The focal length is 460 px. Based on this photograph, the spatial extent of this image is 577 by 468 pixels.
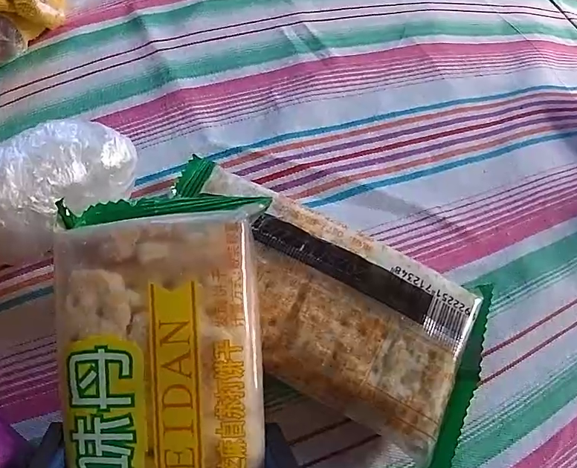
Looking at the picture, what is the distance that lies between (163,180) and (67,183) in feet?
0.141

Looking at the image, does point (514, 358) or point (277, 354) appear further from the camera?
point (514, 358)

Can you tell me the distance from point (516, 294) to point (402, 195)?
5.7 cm

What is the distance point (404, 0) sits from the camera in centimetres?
24.7

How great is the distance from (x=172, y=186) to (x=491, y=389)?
0.431ft

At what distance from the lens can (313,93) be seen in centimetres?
19.1

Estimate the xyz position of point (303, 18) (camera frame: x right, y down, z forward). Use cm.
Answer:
(1.4, -11.2, 22.1)

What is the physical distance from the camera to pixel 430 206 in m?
0.171

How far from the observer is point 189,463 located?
9.0 centimetres

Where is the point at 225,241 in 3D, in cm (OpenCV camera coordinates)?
(-1.5, 0.2, 10.7)

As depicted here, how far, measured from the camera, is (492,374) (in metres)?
0.141

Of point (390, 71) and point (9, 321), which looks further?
point (390, 71)

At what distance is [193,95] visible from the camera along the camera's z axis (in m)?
0.184

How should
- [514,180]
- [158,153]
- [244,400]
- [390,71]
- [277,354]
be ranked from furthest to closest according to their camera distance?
[390,71] > [514,180] > [158,153] > [277,354] > [244,400]

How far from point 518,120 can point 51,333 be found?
0.749 feet

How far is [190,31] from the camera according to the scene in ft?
0.675

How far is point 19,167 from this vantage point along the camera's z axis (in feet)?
0.377

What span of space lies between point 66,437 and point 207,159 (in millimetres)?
102

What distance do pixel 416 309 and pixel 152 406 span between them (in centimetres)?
7.6

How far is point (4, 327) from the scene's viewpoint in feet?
0.408

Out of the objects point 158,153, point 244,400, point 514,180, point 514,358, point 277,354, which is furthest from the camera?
point 514,180

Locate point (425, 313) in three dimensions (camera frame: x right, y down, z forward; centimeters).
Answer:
(3.9, 2.1, 12.4)

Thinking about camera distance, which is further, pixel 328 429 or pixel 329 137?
pixel 329 137
